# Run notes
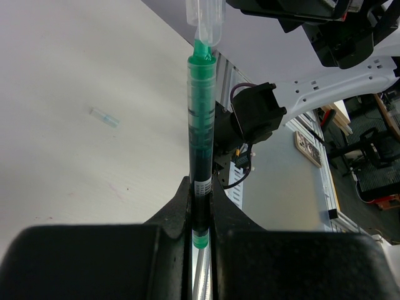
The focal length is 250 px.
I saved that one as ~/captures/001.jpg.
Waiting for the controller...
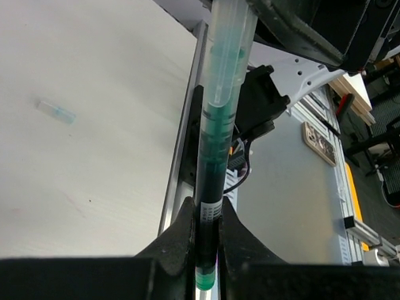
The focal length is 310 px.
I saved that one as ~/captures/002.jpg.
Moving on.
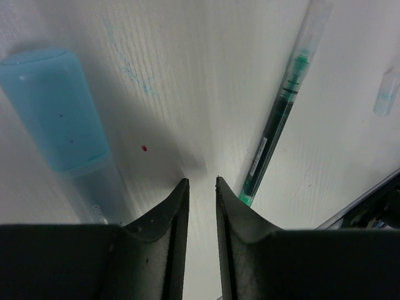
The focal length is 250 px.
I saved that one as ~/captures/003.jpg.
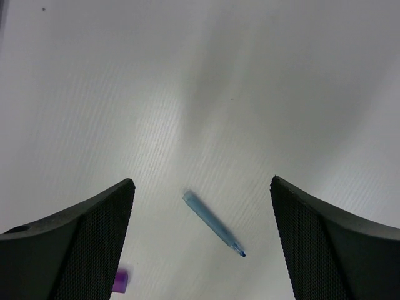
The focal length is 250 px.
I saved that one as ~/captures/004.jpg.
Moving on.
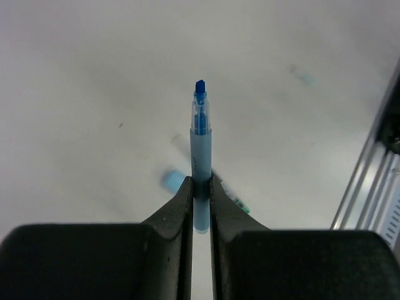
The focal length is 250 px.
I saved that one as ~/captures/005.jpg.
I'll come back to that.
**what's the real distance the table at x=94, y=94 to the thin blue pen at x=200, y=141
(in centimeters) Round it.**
22cm

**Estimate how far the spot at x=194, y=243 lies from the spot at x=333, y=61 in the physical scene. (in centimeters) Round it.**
37cm

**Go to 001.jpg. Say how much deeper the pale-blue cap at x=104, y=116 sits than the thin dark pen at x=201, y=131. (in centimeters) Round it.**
27cm

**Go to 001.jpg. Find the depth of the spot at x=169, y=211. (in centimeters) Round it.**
10cm

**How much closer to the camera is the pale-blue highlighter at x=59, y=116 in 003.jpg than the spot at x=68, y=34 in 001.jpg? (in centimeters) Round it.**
29cm

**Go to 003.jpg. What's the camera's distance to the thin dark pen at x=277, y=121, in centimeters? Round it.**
16cm

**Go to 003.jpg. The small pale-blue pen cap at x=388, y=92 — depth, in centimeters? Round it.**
23cm

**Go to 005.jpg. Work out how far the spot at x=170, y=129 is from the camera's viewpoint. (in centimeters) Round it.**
32cm

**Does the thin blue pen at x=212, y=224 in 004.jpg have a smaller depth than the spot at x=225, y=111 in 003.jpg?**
No

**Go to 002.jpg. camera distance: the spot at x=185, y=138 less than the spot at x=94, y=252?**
No

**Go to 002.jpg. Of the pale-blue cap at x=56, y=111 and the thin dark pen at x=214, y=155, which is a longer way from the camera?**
The pale-blue cap

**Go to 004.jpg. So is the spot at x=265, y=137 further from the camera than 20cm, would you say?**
Yes

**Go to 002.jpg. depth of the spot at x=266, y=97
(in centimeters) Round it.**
41cm

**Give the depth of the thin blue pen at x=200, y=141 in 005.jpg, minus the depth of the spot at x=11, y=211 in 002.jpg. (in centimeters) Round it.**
-16cm

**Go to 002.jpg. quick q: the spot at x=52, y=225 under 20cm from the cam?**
No

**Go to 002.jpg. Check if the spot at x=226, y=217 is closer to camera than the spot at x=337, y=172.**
Yes

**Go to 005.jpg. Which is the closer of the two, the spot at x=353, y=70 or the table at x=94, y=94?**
The table at x=94, y=94

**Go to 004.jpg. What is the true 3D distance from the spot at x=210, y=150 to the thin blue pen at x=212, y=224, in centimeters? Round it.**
9cm

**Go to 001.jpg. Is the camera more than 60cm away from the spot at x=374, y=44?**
No

